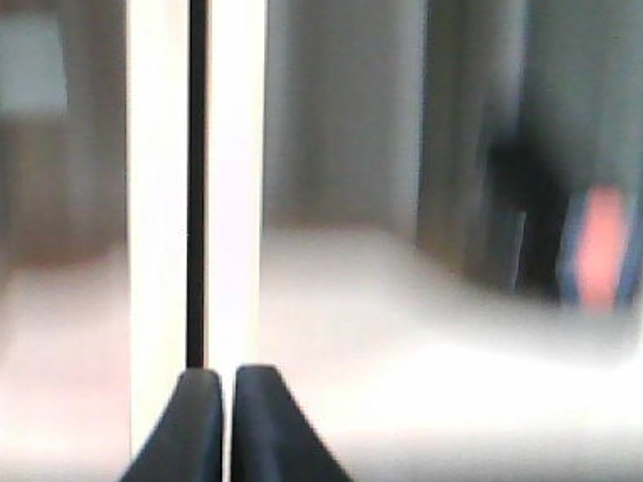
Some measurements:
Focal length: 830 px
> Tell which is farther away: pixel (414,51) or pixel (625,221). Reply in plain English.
Pixel (414,51) sits farther back.
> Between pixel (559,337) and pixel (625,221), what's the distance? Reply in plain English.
Around 6.3 centimetres.
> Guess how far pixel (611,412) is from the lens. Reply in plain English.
Approximately 31.8 centimetres.
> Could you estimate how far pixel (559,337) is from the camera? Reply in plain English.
Close to 37.2 centimetres.
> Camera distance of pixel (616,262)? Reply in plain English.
Looks like 38.3 centimetres.
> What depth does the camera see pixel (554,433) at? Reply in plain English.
About 31.9 centimetres.
